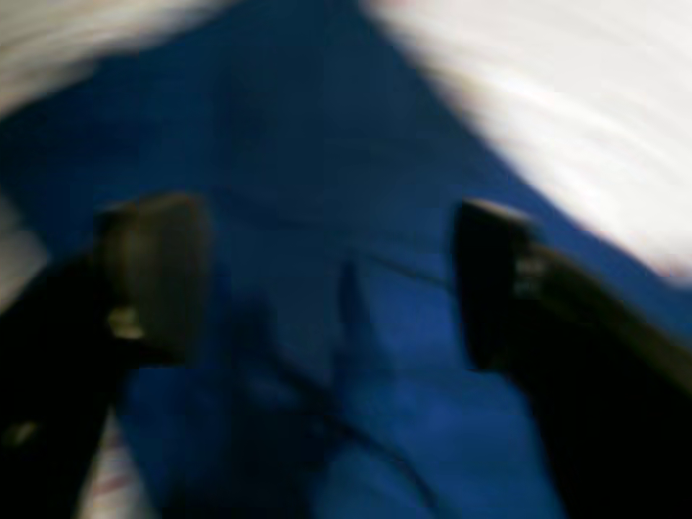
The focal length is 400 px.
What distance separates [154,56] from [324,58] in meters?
0.123

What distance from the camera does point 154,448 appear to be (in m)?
0.244

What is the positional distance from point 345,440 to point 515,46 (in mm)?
273

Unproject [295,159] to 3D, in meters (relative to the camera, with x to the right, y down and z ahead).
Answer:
(-0.034, -0.066, 0.261)

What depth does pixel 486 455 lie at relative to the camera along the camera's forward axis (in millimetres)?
235

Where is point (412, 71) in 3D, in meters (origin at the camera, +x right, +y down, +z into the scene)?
(0.044, -0.125, 0.265)

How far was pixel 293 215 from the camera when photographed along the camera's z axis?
25.7 cm

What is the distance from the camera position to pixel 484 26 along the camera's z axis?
0.873 feet

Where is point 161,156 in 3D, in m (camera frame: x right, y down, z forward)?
(-0.128, -0.071, 0.266)

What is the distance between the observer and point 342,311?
0.248 m

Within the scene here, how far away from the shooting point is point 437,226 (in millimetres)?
252

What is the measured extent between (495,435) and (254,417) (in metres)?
0.145

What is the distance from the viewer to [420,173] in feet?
0.842

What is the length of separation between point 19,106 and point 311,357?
280mm

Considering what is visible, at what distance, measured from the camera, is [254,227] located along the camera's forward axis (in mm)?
257

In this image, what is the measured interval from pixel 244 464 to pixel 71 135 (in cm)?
25.5

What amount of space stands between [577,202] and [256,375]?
0.225 m

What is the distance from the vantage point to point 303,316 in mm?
249
